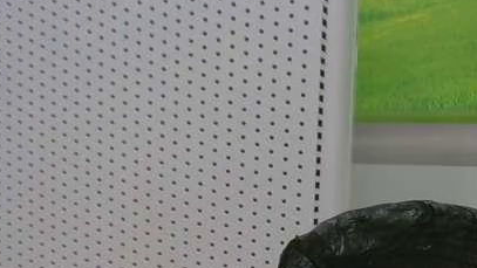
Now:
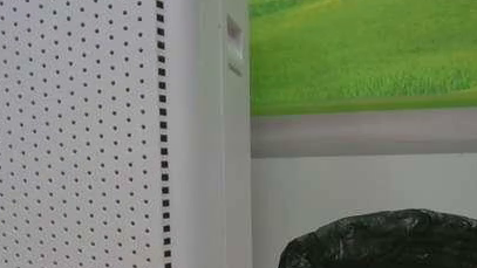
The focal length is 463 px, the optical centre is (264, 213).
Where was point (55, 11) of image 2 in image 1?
[219, 11]
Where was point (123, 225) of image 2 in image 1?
[272, 216]
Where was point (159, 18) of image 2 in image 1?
[323, 23]
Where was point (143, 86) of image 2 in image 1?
[303, 85]
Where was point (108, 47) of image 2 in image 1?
[271, 47]
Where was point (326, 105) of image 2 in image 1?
[409, 116]
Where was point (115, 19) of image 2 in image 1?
[280, 22]
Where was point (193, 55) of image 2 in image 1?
[346, 60]
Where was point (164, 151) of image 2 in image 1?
[317, 148]
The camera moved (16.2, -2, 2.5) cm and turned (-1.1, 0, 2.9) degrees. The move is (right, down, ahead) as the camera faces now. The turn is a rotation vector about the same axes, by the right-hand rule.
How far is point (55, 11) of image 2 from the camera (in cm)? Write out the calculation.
Same point in image 1: (219, 11)
Lens distortion: small
Corrected for the turn = (219, 11) rotated by (1.1, 0, -2.9) degrees = (208, 3)
Shift in x = 208 − 55 = 153 px
Pixels from centre = 208 − 264 = -56 px
Depth = (focal length × move right − pixels from centre × move ahead) ÷ shift = (463 × 16.2 − (-56) × 2.5) ÷ 153 = (7500.6 − (-140)) ÷ 153 = 7640.6 ÷ 153 = 49.9 cm
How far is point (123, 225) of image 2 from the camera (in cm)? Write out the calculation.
Same point in image 1: (272, 216)
Lens distortion: small
Corrected for the turn = (272, 216) rotated by (1.1, 0, -2.9) degrees = (272, 207)
Shift in x = 272 − 123 = 149 px
Pixels from centre = 272 − 264 = 8 px
Depth = (focal length × move right − pixels from centre × move ahead) ÷ shift = (463 × 16.2 − 8 × 2.5) ÷ 149 = (7500.6 − 20) ÷ 149 = 7480.6 ÷ 149 = 50.2 cm
